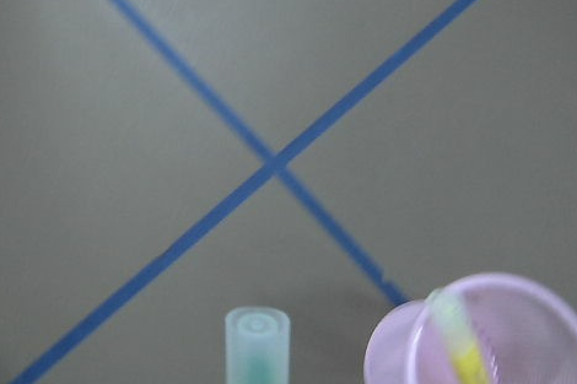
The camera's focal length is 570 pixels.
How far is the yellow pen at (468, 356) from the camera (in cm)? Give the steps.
Actual span ≈ 1.6 cm
Edges: (452, 363), (480, 352)
Span in the image = √((480 − 452)² + (363 − 352)²) = 30 px
Depth = focal length × actual span ÷ span in the image = 570 × 1.6 ÷ 30 = 30.4 cm
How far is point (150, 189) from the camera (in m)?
0.39
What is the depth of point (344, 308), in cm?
36.8
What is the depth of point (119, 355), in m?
0.36
